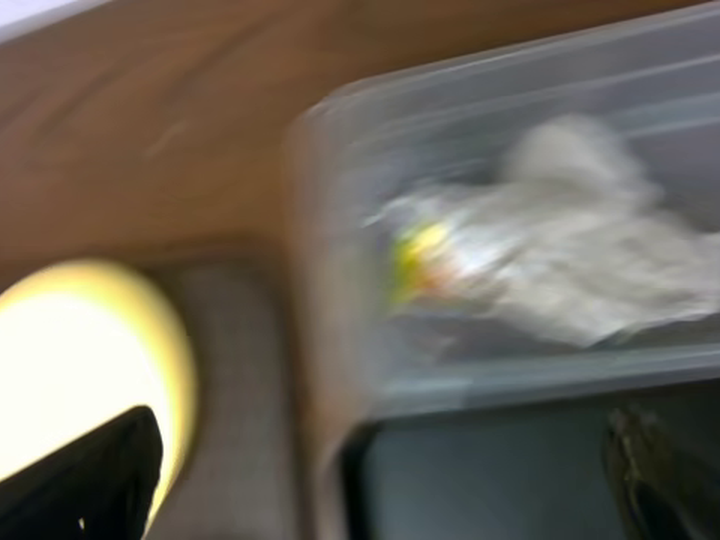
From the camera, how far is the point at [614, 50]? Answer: 28.4 centimetres.
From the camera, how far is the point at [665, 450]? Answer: 7.3 centimetres.
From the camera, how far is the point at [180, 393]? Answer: 30.0 centimetres.
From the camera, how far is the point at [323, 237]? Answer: 31.3 centimetres.
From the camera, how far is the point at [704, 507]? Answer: 6.2 centimetres.
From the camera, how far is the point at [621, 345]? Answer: 25.7 centimetres.
